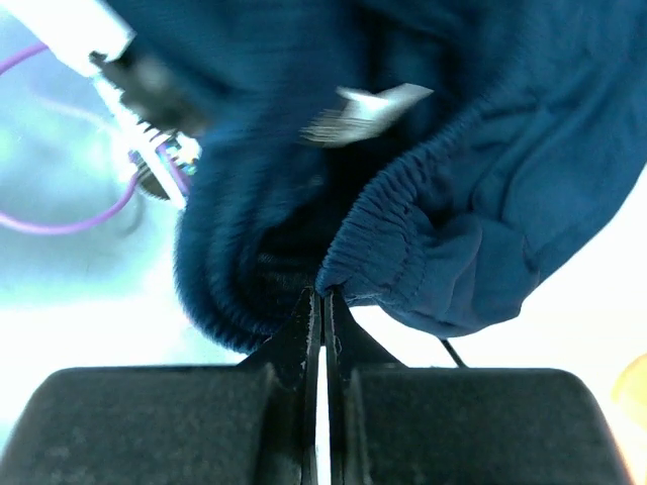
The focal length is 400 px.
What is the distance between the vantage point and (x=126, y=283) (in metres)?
0.378

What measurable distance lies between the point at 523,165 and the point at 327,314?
23.6 centimetres

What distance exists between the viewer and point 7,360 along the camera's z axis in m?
0.391

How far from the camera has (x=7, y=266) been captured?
1.292 ft

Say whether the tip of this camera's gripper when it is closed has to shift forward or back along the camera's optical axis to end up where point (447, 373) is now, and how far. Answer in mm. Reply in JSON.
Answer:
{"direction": "back", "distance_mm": 115}

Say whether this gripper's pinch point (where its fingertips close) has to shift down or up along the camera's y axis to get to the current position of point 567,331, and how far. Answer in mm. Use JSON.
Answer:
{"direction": "down", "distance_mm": 51}

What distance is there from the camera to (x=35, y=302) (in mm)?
389

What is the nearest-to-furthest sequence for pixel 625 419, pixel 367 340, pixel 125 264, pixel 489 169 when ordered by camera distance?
pixel 367 340
pixel 489 169
pixel 625 419
pixel 125 264

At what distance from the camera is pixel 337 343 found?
0.093 meters

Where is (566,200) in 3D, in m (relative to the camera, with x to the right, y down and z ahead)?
(0.183, -0.035, 0.301)

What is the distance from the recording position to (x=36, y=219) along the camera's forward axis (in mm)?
391

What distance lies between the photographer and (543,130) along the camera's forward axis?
29.3 cm

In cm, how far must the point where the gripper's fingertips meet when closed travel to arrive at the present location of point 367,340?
5.5

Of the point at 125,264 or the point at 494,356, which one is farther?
the point at 125,264

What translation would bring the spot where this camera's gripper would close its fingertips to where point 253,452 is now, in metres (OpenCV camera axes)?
(-0.004, -0.002, -0.116)

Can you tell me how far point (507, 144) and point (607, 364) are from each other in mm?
197

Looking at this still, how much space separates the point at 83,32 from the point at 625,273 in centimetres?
41.1

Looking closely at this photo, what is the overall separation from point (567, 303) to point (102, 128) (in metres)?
0.454

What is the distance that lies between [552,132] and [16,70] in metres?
0.506

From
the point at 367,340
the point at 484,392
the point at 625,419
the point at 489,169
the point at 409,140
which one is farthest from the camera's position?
the point at 625,419

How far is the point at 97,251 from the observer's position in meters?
0.383

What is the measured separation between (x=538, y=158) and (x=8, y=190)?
48.9cm

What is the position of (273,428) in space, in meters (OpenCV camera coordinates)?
(-0.006, 0.019, 0.041)

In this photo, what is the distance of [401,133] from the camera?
25.3cm

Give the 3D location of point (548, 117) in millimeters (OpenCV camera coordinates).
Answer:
(164, -96, 292)

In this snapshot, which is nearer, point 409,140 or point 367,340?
point 367,340

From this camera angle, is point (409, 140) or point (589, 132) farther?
point (589, 132)
